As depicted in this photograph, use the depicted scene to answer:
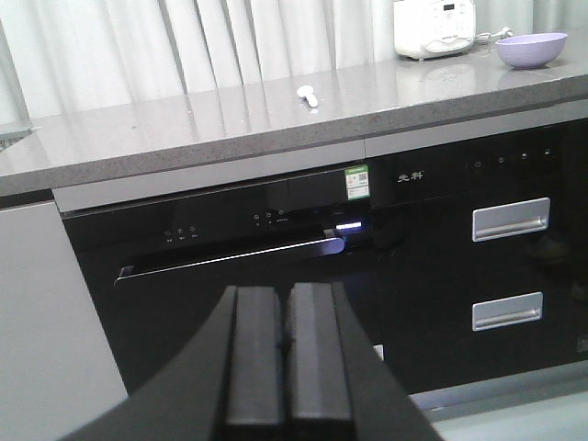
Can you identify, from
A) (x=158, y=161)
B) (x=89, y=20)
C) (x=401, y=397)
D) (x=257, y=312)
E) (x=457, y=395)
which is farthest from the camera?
(x=89, y=20)

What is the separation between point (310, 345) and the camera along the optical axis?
0.285 feet

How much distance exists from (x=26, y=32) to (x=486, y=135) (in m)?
1.285

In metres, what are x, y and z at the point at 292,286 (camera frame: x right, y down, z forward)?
(0.020, 0.177, 0.958)

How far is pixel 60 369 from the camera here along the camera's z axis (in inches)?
38.64

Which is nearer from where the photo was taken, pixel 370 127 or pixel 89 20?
pixel 370 127

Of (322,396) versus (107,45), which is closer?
(322,396)

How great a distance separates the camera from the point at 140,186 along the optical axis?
33.71 inches

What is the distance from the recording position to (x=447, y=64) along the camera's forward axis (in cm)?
115.9

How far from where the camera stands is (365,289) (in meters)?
0.991

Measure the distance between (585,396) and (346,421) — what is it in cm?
137.5

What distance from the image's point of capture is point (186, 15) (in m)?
1.330

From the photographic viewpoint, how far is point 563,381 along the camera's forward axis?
3.815ft

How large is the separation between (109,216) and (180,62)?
2.306 ft

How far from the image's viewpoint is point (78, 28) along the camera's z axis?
1342 millimetres

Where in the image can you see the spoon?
[308, 95]

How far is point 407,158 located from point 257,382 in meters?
0.853

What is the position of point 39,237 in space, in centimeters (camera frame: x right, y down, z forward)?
(-45.8, 6.5, 86.1)

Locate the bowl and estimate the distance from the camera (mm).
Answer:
(532, 50), 913 mm
